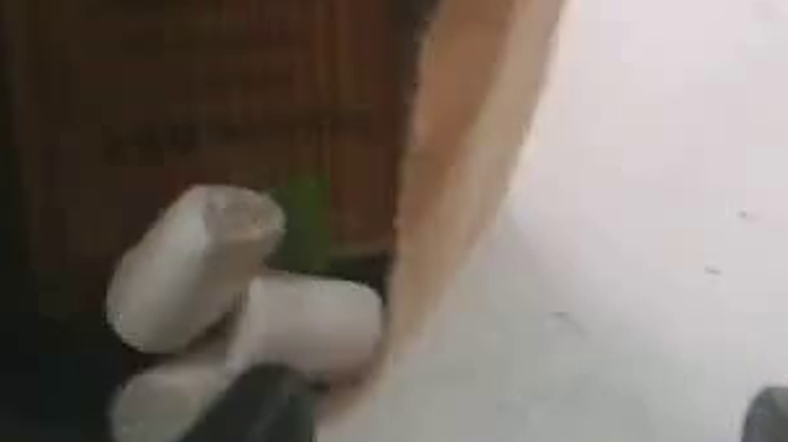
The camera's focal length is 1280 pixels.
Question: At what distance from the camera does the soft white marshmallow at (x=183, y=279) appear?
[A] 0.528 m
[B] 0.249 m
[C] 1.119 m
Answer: B

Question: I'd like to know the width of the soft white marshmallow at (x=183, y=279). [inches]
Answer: 0.9 in.

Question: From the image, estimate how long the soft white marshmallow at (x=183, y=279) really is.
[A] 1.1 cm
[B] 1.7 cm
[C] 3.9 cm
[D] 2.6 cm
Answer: C

